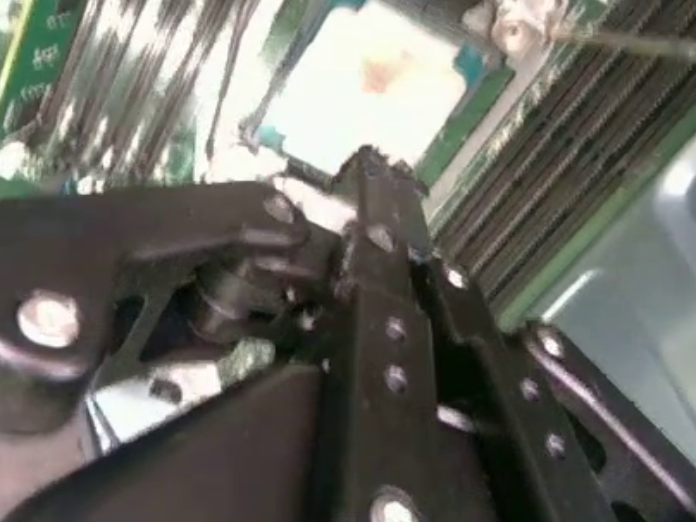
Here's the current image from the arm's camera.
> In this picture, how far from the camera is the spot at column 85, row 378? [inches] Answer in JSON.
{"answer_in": 2.7}
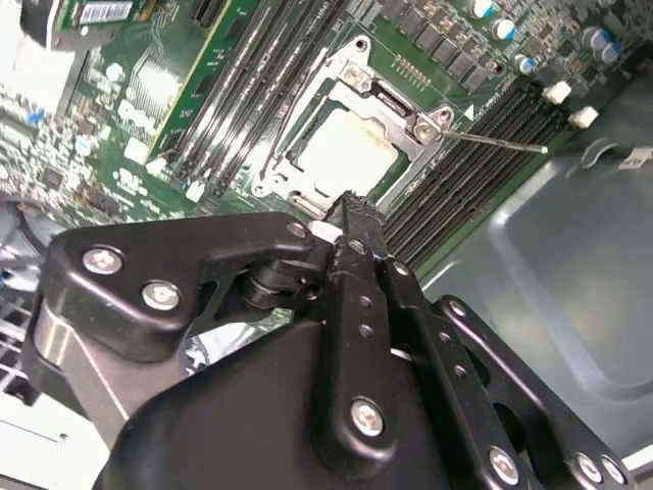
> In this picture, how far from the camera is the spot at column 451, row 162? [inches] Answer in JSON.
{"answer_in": 8.7}
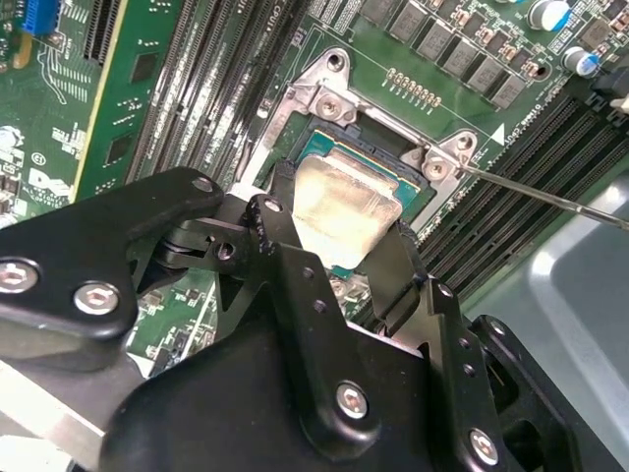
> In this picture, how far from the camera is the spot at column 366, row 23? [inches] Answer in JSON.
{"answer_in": 4.8}
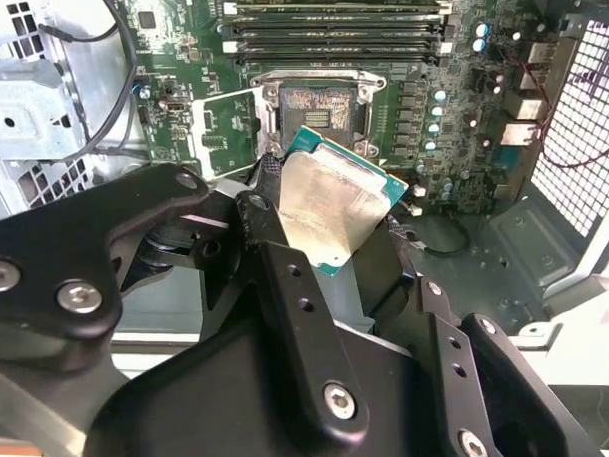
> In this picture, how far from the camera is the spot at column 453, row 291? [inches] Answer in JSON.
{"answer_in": 11.5}
